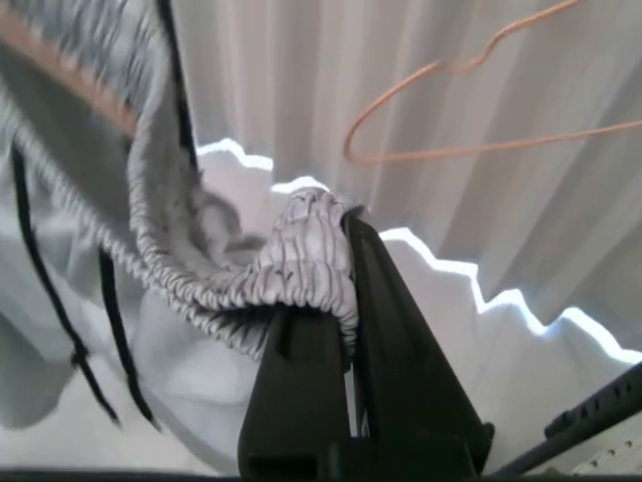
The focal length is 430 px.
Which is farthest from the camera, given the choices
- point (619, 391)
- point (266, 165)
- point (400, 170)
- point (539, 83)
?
point (266, 165)

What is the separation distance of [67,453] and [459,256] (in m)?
1.202

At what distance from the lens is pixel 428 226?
4.555ft

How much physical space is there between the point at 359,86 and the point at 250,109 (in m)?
0.458

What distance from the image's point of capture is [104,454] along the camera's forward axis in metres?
0.989

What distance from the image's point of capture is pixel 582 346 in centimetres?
126.4

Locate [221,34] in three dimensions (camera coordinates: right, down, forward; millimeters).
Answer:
(-326, -671, 1380)

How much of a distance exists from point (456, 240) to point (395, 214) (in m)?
0.209

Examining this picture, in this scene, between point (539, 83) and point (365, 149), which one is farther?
point (365, 149)

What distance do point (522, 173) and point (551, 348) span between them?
0.519m

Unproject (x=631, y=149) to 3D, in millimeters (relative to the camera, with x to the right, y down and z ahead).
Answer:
(648, -191, 928)

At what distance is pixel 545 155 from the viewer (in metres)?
1.042

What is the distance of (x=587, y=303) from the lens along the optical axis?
1.220 m

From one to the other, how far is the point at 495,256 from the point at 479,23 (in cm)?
63.0

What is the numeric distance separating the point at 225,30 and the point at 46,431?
1244 millimetres

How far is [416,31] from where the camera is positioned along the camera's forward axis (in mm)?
1044

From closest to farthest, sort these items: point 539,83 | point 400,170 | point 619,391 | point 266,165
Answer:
point 619,391 < point 539,83 < point 400,170 < point 266,165

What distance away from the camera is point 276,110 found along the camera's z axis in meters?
1.407

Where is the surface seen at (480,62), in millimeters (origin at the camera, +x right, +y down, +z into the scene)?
(360, -404, 992)

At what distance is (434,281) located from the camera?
1374 mm

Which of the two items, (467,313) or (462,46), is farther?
(467,313)

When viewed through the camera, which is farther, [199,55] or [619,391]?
[199,55]

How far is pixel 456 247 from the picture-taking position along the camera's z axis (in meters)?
1.366
